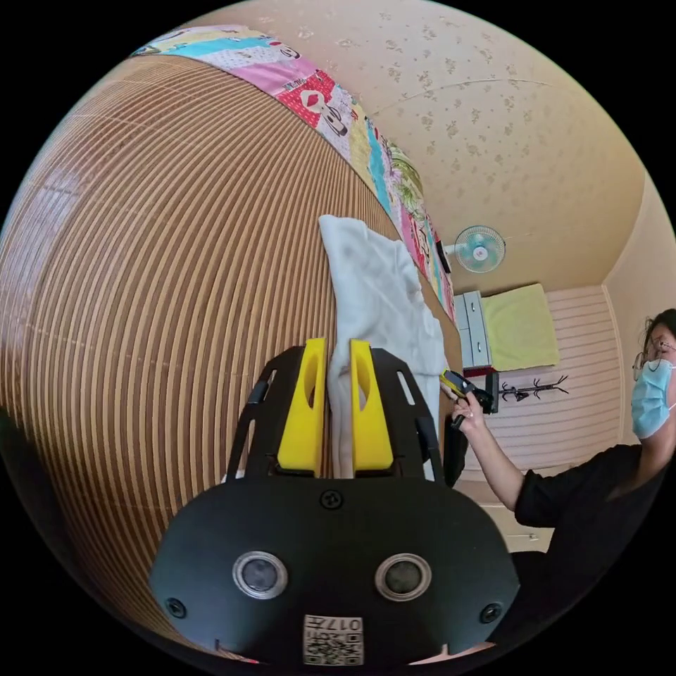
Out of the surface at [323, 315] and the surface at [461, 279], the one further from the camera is the surface at [461, 279].
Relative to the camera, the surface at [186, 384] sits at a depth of 99 mm.
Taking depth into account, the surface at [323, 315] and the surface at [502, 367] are 2577 mm apart.
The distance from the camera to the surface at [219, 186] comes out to 119 mm.
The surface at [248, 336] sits 139 mm from the camera.
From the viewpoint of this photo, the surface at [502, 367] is 1889 mm away.
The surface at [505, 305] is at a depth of 1960 mm.
